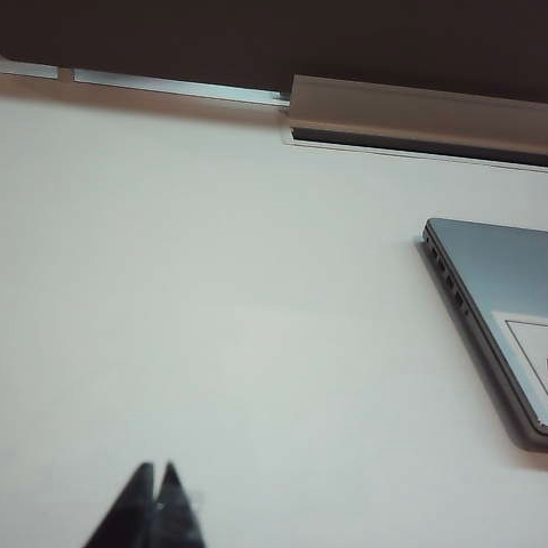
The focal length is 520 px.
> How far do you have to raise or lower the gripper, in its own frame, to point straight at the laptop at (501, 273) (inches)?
Go 4.2in down.
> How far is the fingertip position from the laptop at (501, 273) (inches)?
14.5in from the fingertips.
